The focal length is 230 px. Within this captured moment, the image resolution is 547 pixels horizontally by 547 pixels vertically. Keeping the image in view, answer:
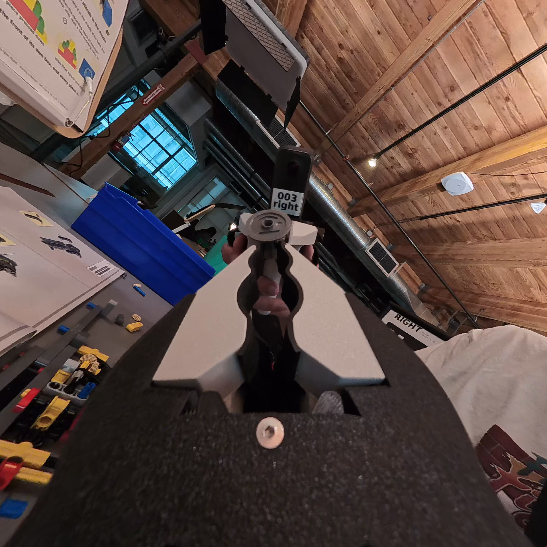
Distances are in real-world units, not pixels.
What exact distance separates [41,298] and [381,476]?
295mm

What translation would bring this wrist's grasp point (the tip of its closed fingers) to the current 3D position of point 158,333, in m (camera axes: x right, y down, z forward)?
(-0.039, 0.035, -0.075)

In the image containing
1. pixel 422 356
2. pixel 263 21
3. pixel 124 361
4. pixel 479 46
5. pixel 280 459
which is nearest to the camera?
pixel 280 459

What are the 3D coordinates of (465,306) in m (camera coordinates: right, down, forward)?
(3.390, 0.586, 4.055)

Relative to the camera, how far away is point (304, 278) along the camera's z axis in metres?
0.106

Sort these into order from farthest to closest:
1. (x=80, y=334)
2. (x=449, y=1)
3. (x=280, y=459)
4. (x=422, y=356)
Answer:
(x=449, y=1) → (x=422, y=356) → (x=80, y=334) → (x=280, y=459)

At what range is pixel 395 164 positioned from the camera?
10.595 ft

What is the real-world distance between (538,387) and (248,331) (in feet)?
1.458

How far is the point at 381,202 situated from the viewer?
3132 millimetres

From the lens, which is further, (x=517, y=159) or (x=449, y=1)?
(x=517, y=159)

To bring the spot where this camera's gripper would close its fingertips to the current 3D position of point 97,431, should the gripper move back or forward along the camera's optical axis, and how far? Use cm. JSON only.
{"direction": "back", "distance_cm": 9.9}

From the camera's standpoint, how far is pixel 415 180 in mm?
3108

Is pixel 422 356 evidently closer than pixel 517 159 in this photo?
Yes

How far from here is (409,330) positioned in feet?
2.516

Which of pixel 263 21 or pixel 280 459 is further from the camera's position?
pixel 263 21

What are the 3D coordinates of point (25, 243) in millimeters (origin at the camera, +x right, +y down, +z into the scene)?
(-289, -35, 267)

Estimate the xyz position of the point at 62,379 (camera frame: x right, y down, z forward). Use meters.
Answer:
(-0.146, 0.073, 0.159)

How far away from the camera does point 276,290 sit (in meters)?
0.242

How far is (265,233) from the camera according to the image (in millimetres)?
143

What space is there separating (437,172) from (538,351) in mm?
3208

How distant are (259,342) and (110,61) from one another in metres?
0.539

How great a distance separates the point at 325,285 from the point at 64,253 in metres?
0.374

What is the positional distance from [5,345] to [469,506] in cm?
22.0

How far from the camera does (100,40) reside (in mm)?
361

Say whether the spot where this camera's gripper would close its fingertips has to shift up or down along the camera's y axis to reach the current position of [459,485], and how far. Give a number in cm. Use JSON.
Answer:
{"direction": "down", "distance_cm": 5.6}

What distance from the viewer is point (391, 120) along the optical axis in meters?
2.794

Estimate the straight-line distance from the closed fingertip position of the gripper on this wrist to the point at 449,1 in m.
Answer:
2.517
